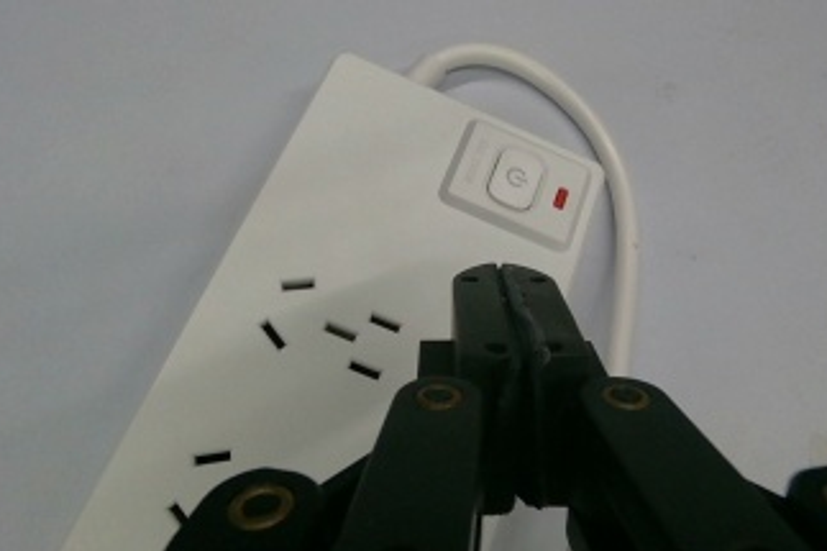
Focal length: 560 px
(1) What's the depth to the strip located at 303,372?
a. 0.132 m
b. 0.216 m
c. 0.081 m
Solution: a
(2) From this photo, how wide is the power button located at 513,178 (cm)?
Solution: 1.3 cm
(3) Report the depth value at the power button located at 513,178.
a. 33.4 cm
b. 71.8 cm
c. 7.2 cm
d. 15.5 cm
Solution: d
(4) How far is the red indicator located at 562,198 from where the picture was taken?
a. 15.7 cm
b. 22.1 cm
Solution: a
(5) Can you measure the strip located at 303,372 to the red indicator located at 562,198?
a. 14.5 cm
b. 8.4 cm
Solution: b
